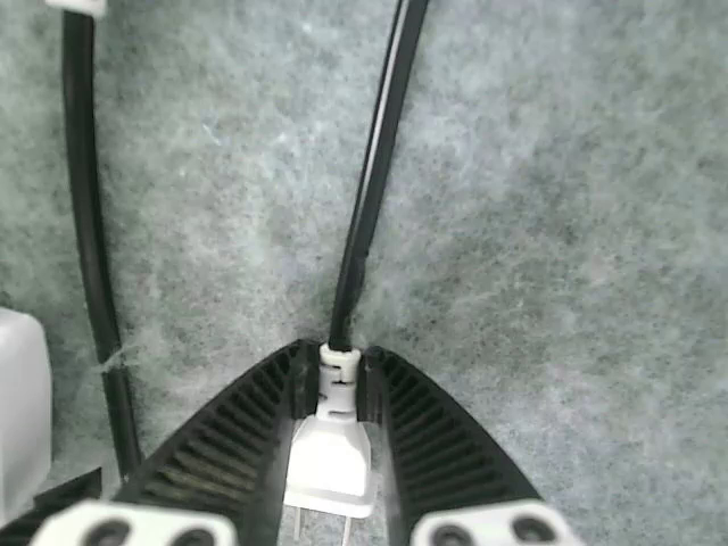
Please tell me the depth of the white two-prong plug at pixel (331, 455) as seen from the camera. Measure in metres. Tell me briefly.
I'd estimate 0.123 m.
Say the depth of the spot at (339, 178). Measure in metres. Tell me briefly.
It's about 0.112 m away.
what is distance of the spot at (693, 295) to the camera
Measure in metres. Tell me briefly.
Close to 0.119 m.
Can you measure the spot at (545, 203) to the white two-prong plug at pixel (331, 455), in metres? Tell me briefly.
Just about 0.076 m.
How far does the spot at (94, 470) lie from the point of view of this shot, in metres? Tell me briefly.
0.136 m, roughly.
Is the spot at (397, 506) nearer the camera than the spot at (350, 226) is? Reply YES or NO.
YES
